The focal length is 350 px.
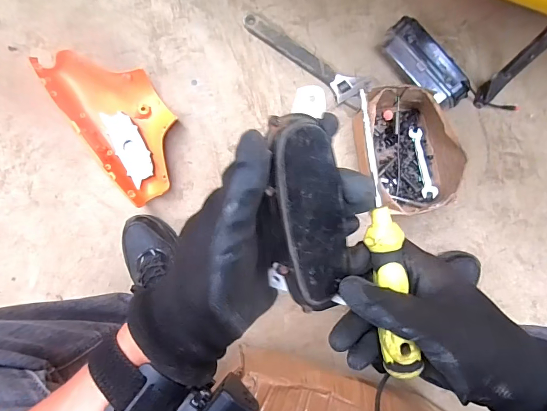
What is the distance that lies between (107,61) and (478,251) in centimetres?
79.6

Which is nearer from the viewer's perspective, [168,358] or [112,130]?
[168,358]

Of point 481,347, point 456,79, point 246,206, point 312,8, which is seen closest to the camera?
point 246,206

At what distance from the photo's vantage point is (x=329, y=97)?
68.8 cm

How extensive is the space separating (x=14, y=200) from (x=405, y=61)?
30.79 inches

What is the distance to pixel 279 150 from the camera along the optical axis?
0.203m

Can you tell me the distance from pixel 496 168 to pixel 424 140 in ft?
0.518

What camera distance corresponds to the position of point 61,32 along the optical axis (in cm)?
67.4

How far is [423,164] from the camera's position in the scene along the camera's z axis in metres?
0.667

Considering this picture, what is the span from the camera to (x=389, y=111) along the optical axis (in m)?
0.676

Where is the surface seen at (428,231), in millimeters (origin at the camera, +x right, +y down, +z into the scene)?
(302, 50, 685)

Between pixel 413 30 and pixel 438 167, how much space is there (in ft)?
0.831

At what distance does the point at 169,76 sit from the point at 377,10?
0.431 meters

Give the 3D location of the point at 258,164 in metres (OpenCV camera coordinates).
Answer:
(-0.008, -0.022, 0.189)

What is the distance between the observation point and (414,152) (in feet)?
2.204

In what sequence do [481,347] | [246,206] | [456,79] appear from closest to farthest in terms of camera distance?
[246,206], [481,347], [456,79]

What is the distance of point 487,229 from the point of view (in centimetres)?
68.5

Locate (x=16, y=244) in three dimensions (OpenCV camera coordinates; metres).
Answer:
(-0.481, 0.073, 0.661)

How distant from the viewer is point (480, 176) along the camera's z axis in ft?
2.279

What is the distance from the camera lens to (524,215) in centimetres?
68.8

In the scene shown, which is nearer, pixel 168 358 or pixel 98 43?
pixel 168 358

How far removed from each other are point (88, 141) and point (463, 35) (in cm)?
74.4
